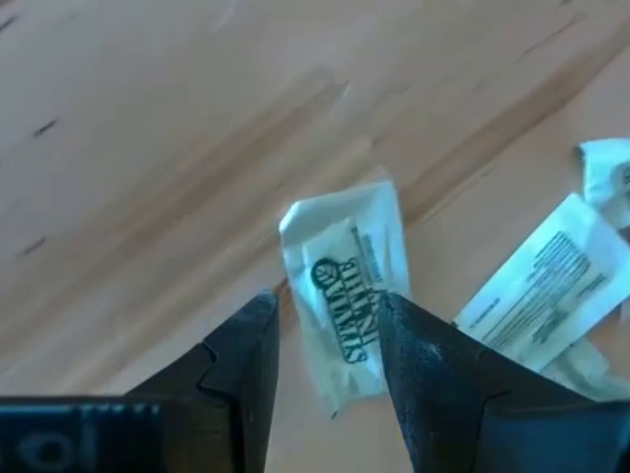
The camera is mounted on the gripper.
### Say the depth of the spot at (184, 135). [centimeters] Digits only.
10.1

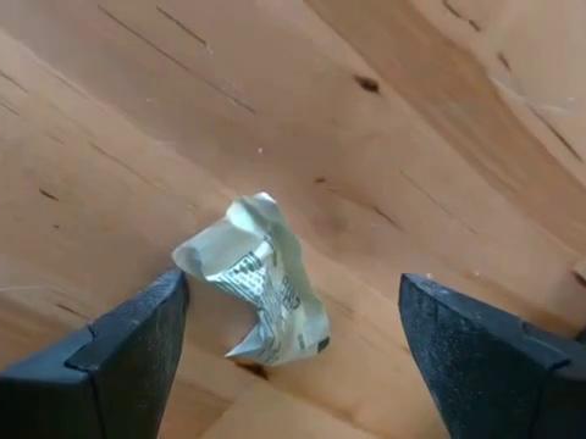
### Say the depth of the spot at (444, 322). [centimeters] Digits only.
8.7

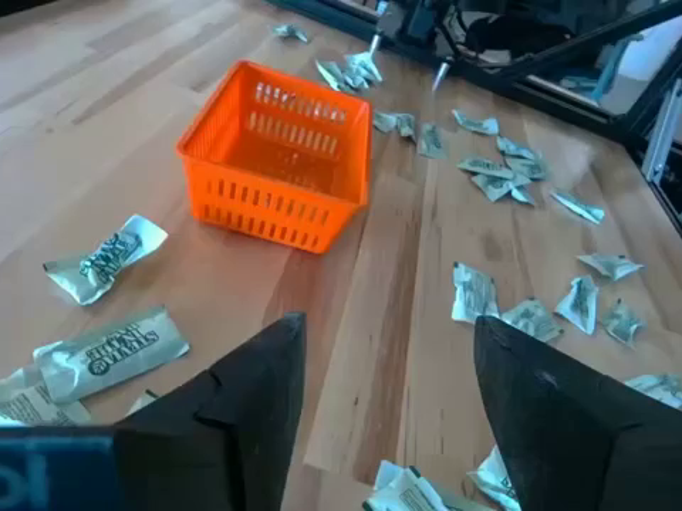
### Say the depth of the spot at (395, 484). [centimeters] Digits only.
21.2

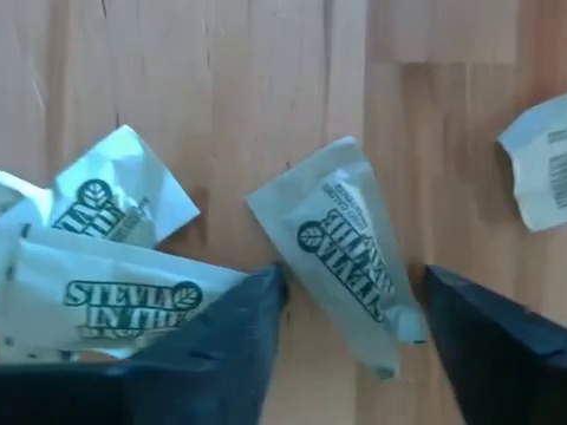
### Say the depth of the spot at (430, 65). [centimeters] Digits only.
10.3

